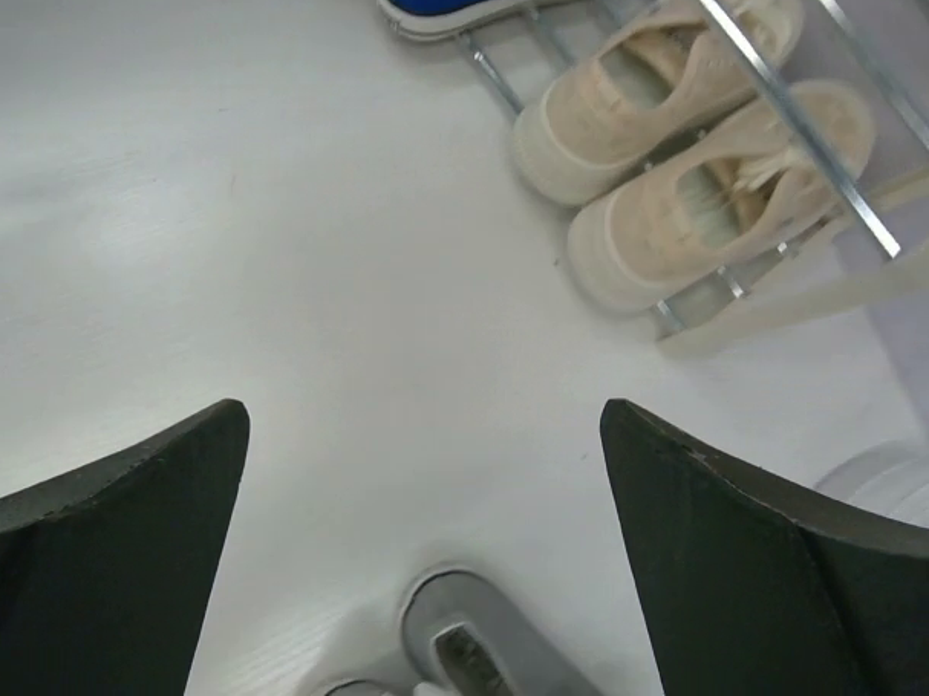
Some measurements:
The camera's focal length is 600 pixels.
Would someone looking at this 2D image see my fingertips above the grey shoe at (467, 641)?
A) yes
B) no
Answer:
A
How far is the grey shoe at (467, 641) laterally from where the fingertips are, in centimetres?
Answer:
1.8 centimetres right
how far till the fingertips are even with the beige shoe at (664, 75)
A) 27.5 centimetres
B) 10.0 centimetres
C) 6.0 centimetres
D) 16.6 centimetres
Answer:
A
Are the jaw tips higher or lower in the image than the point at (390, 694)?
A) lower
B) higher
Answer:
B
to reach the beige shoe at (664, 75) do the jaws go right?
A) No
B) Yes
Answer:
B
